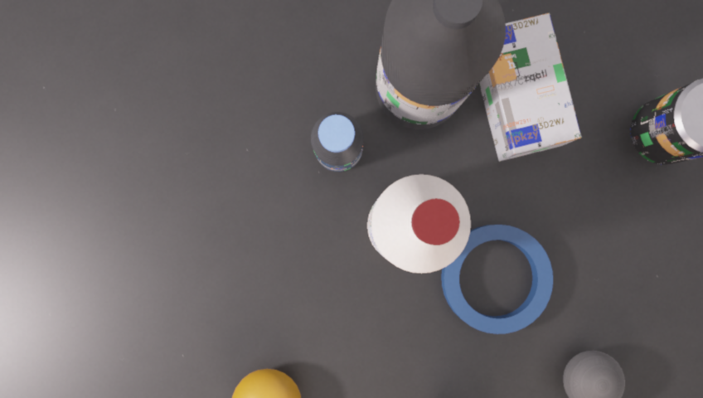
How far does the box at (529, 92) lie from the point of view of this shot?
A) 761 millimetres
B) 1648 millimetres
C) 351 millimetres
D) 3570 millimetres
A) 761 millimetres
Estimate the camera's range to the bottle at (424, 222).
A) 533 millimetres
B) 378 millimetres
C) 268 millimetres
A) 533 millimetres
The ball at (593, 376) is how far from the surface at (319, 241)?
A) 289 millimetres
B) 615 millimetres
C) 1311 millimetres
A) 289 millimetres
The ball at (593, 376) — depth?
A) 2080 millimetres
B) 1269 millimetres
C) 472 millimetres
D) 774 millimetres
D) 774 millimetres
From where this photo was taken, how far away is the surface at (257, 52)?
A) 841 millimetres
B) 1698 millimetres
A) 841 millimetres
